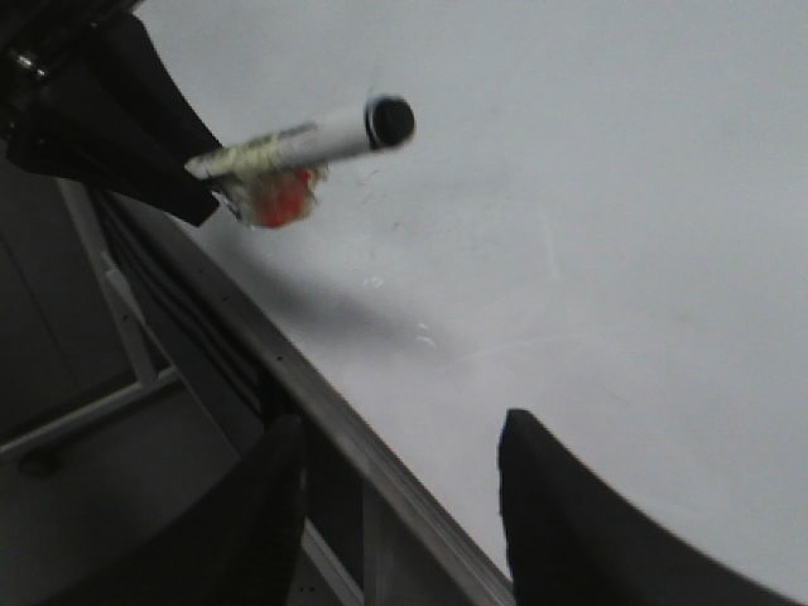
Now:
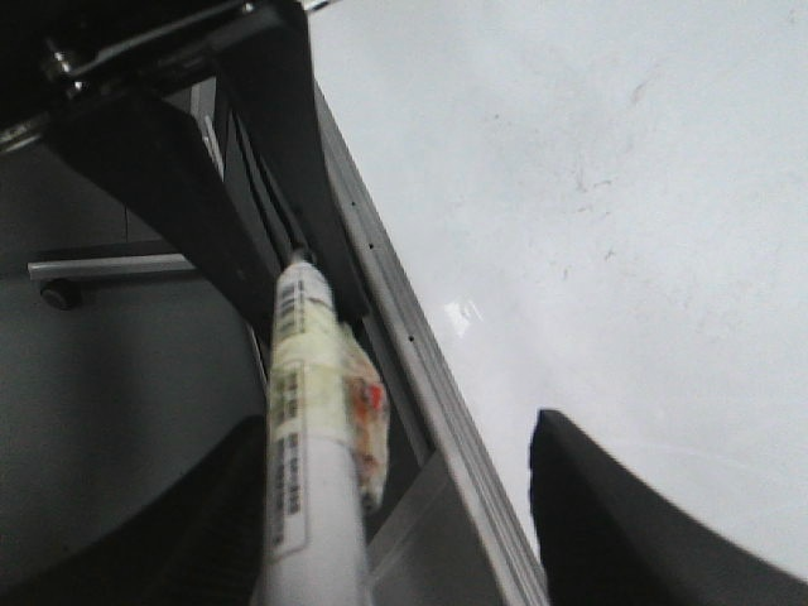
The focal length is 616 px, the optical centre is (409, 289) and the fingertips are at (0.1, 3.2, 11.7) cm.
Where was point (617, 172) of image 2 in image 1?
[379, 162]
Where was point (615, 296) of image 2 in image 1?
[410, 255]
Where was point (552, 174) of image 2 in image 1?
[337, 183]
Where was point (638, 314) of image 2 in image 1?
[431, 262]
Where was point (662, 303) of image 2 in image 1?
[443, 246]
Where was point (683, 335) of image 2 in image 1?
[464, 263]
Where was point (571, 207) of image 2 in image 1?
[357, 202]
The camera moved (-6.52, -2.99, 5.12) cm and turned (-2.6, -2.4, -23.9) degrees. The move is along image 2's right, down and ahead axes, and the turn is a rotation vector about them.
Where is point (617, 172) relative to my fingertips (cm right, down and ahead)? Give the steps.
Same point in image 1: (379, 162)
Lens distortion: small
Corrected for the turn = (379, 162) rotated by (2.6, 2.4, 23.9) degrees = (464, 137)
Shift in x = 464 - 617 = -153 px
Pixels from centre = 464 - 409 = 55 px
Depth = (focal length * move right - pixels from centre * move ahead) / shift = (616 * (-6.52) - 55 * 5.12) / (-153) = (-4016.32 - 281.6) / (-153) = -4297.92 / (-153) = 28.1 cm
Right of the camera = (x - centre x) * depth / focal length = (617 - 409) * 28.1 / 616 = 9.5 cm
Down from the camera = (y - centre y) * depth / focal length = (172 - 289) * 28.1 / 616 = -5.3 cm
From the fingertips = (right, down, depth) - fingertips = (9.5, -5.3, 28.1) - (0.1, 3.2, 11.7) = (9.4, -8.5, 16.4) cm
If I closed now, would that point be between the fingertips? no
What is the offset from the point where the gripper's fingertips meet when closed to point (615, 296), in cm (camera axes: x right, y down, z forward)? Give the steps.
Same point in image 1: (410, 255)
Lens distortion: small
Corrected for the turn = (410, 255) rotated by (2.6, 2.4, 23.9) degrees = (455, 236)
Shift in x = 455 - 615 = -160 px
Pixels from centre = 455 - 409 = 46 px
Depth = (focal length * move right - pixels from centre * move ahead) / shift = (616 * (-6.52) - 46 * 5.12) / (-160) = (-4016.32 - 235.52) / (-160) = -4251.84 / (-160) = 26.6 cm
Right of the camera = (x - centre x) * depth / focal length = (615 - 409) * 26.6 / 616 = 8.9 cm
Down from the camera = (y - centre y) * depth / focal length = (296 - 289) * 26.6 / 616 = 0.3 cm
From the fingertips = (right, down, depth) - fingertips = (8.9, 0.3, 26.6) - (0.1, 3.2, 11.7) = (8.8, -2.9, 14.9) cm
If I closed now, would that point be between the fingertips? no
